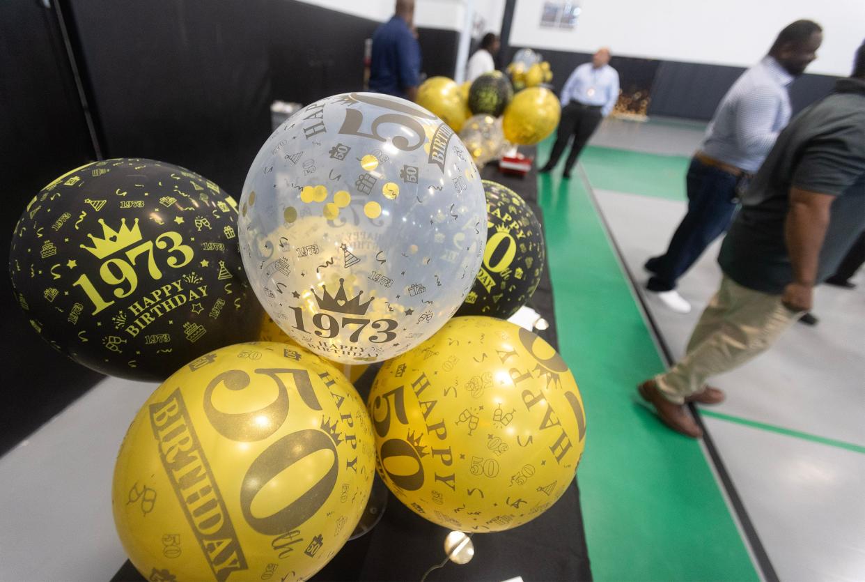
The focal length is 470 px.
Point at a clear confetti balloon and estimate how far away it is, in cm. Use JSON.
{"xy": [363, 225], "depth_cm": 51.5}
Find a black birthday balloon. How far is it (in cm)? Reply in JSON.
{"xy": [132, 267], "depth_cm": 57.9}
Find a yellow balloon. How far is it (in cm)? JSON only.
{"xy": [478, 426], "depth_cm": 58.0}
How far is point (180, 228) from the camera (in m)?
0.604
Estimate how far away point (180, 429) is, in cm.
50.6
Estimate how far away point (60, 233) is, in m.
0.573
